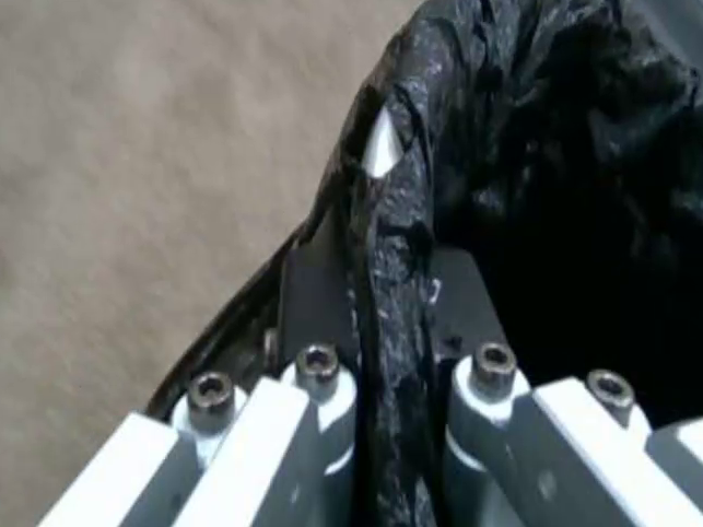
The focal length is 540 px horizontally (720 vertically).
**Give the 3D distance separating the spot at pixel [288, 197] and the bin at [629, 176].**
0.465 metres

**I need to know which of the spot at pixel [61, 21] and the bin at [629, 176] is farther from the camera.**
the spot at pixel [61, 21]

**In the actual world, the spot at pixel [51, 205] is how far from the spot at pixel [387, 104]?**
0.432 metres

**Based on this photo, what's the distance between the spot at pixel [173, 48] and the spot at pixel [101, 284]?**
0.301 metres

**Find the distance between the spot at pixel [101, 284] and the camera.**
0.444 metres

